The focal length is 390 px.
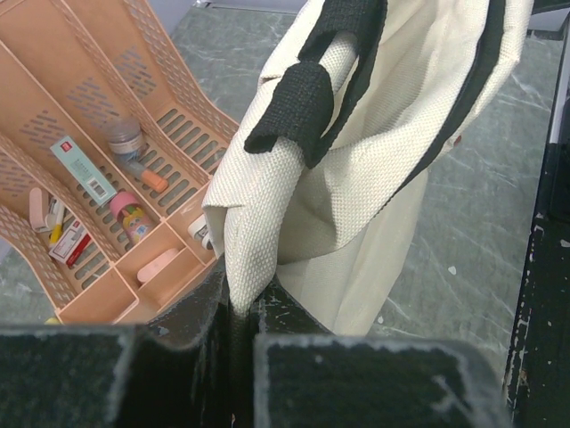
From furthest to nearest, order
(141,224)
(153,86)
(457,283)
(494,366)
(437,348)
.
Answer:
(153,86), (141,224), (457,283), (494,366), (437,348)

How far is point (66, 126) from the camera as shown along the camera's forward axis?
548mm

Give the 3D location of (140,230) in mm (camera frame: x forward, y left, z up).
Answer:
(517, 199, -23)

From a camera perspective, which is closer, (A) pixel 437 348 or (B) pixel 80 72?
(A) pixel 437 348

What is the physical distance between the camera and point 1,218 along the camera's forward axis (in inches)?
19.75

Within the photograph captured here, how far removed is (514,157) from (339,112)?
50.7 centimetres

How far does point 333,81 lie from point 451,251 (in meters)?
0.429

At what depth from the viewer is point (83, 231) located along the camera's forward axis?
56.4 cm

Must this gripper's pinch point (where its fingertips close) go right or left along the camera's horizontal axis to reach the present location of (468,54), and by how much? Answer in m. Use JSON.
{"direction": "right", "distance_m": 0.070}

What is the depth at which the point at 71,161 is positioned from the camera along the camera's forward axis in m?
0.544

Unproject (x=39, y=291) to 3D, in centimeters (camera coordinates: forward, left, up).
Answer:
(54.8, 36.6, -11.5)

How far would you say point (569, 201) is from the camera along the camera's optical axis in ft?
1.573

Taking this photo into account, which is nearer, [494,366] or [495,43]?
[495,43]

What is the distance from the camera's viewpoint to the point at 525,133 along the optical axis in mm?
548

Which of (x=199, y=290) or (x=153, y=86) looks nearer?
(x=199, y=290)

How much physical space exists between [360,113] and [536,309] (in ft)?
1.335

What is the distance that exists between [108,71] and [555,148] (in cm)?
60.9

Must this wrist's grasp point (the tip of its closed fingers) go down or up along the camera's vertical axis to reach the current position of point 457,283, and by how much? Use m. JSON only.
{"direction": "down", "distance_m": 0.063}

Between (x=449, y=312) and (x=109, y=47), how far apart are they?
0.577 metres

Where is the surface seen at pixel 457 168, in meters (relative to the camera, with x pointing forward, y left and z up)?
(0.537, -0.235, 0.061)

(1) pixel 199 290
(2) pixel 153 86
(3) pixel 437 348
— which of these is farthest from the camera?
(2) pixel 153 86

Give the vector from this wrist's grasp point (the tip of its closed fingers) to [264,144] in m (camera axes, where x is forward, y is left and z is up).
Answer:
(-0.045, -0.009, 0.037)

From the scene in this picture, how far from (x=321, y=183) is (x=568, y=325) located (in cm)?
43.7

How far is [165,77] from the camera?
0.621m

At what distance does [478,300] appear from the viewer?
0.451m

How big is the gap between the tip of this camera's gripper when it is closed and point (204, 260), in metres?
0.350

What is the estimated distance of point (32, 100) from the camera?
0.497m
